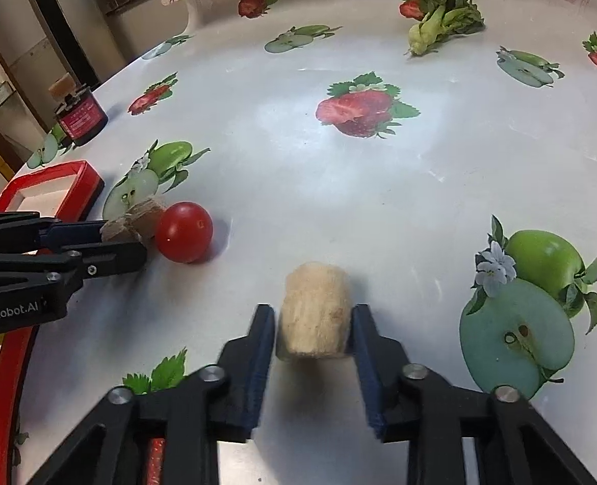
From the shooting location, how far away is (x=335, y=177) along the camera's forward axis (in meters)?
0.18

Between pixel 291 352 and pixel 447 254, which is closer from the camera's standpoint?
pixel 291 352

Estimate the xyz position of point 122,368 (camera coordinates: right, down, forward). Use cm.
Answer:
(-9.6, 6.9, 14.2)

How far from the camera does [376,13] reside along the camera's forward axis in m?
0.33

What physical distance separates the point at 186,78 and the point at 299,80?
0.546 feet

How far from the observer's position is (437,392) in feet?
0.23

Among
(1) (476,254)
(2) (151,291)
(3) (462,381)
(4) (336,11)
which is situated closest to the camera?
(3) (462,381)

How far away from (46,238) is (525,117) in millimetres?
336

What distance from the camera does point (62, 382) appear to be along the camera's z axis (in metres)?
0.14

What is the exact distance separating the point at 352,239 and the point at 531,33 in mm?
383

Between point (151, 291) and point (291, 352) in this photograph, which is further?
point (151, 291)

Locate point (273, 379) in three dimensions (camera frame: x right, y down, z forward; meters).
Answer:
(-0.011, 0.059, 0.125)

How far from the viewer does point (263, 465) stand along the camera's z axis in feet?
0.34

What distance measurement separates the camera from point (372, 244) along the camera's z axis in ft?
0.49

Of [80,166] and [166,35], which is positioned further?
[166,35]

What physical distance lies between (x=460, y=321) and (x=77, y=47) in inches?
80.46

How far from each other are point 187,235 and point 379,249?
94 mm

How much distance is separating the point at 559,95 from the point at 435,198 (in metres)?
0.19

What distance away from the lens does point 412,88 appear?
0.710 feet

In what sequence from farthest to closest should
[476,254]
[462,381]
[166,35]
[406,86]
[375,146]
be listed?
[166,35]
[406,86]
[375,146]
[476,254]
[462,381]

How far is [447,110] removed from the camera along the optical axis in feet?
0.63

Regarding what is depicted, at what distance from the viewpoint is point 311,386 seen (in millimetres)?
120

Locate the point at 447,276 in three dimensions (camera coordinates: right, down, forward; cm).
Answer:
(6.8, 1.6, 13.1)
